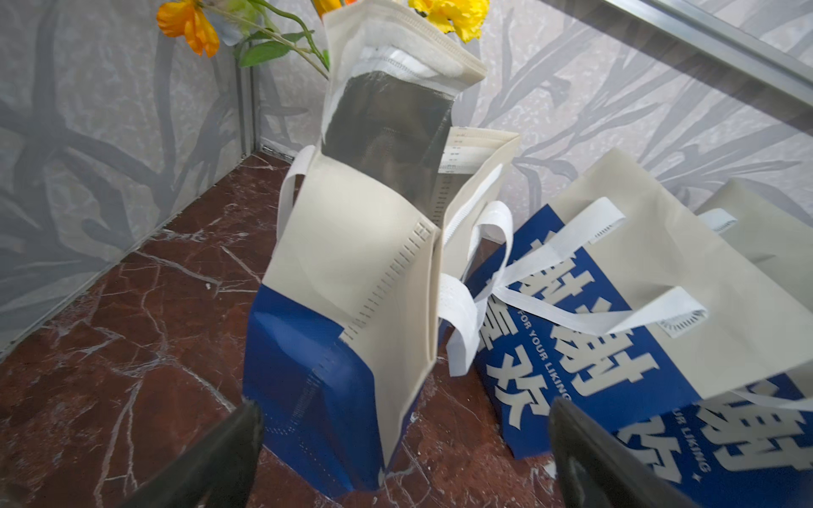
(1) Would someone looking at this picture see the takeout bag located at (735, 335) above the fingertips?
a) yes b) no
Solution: a
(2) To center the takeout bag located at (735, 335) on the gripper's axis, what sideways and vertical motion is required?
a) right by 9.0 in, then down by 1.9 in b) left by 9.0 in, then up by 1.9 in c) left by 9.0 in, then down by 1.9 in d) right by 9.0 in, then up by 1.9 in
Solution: a
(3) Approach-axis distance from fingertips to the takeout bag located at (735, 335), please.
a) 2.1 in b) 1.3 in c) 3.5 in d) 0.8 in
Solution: c
